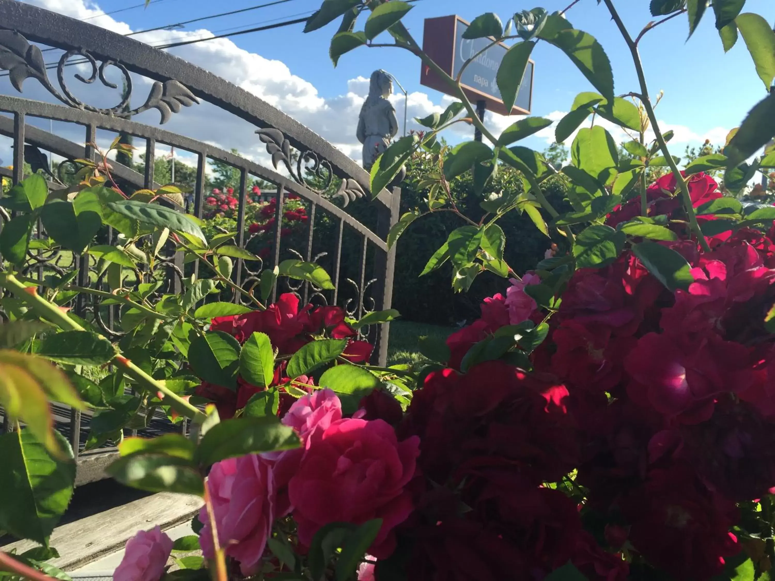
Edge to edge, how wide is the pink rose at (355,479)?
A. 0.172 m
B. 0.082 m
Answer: B
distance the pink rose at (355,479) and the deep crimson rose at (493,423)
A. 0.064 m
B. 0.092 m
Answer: B
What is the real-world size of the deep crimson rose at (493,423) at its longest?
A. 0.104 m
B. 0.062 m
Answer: A
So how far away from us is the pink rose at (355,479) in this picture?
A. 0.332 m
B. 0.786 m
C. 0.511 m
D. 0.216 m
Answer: C
